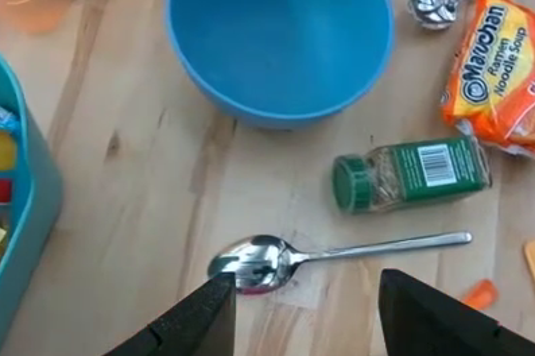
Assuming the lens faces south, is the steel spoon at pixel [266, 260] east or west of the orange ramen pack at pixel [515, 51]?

east

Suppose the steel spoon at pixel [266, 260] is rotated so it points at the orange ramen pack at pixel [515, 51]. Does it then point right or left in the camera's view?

right

